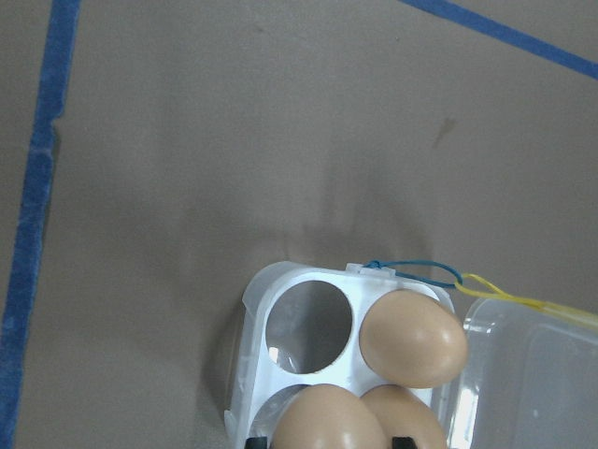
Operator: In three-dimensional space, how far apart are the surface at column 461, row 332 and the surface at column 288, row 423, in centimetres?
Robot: approximately 8.4 cm
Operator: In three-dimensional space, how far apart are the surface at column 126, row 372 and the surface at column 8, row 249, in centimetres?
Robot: approximately 7.1 cm
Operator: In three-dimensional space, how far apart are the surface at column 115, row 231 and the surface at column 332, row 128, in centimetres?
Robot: approximately 11.5 cm
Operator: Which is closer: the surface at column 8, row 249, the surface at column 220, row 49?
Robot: the surface at column 8, row 249
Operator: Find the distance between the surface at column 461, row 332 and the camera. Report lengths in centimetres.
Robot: approximately 18.8 cm
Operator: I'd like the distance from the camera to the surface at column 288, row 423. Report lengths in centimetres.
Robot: approximately 15.7 cm
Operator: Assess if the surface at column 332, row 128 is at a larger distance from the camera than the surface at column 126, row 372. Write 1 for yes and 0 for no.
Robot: 1
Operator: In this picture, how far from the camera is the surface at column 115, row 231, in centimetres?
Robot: approximately 18.7 cm
